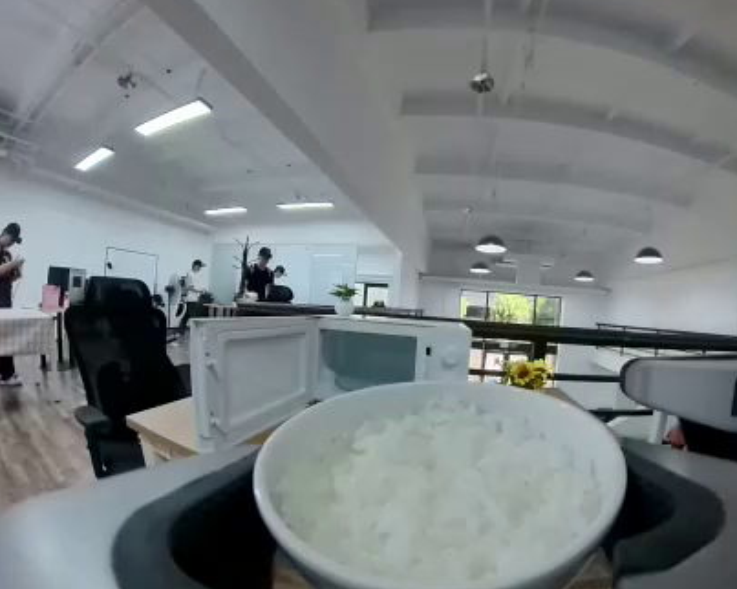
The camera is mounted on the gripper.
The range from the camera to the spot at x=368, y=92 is 242.6 cm.
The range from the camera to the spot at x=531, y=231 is 493.4 cm.
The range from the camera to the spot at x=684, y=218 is 294.1 cm.
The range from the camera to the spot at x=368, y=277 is 535.3 cm.
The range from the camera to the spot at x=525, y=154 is 341.7 cm.
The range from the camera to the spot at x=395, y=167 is 355.7 cm.
